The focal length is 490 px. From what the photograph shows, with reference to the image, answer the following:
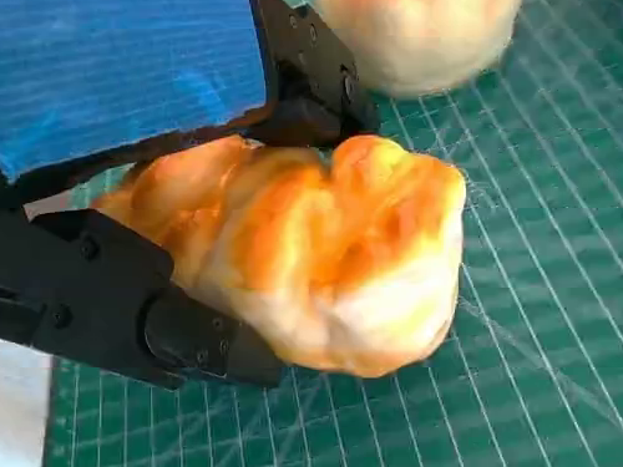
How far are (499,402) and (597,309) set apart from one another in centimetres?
3.7

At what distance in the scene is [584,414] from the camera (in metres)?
0.122

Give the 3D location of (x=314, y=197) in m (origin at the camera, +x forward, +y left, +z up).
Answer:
(0.120, -0.001, 0.009)

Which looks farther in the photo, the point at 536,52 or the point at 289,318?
the point at 536,52

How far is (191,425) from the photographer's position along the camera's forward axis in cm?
14.7

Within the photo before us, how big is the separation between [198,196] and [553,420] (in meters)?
0.106

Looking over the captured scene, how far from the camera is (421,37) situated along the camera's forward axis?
16.7 centimetres

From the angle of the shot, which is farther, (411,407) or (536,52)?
(536,52)

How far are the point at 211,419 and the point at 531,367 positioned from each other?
0.304 ft

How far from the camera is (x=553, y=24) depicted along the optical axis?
0.623 ft

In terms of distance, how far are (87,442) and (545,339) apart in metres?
0.143

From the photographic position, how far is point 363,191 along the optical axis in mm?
120

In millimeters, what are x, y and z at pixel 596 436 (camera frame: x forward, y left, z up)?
(119, -68, -49)

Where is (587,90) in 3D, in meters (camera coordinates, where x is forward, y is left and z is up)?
(0.171, -0.092, 0.048)

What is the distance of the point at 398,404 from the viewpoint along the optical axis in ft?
0.443

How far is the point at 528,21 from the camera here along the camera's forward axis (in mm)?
194

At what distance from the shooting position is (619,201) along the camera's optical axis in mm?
148

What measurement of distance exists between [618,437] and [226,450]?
0.101 m

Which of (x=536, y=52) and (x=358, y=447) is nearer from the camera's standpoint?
(x=358, y=447)

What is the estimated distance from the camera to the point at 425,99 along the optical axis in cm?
18.9

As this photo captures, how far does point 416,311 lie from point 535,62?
0.120 metres
